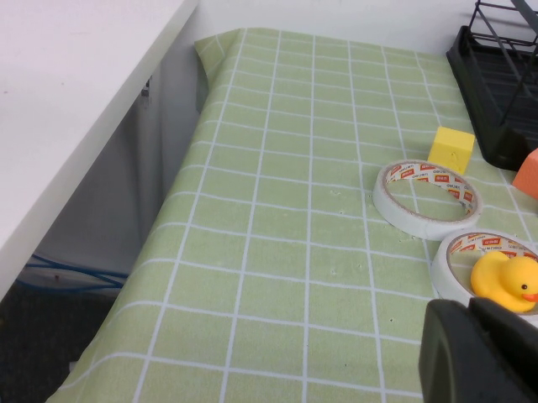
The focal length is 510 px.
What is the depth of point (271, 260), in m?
0.386
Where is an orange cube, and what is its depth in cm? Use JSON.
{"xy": [525, 180], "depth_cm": 49.4}
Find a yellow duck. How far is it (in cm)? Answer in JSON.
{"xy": [501, 279], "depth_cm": 36.8}
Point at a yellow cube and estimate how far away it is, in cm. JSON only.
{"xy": [450, 151], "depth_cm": 47.7}
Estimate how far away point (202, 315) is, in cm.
34.1
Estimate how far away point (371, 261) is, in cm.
39.9
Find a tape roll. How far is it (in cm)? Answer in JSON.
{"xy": [417, 224], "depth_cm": 42.2}
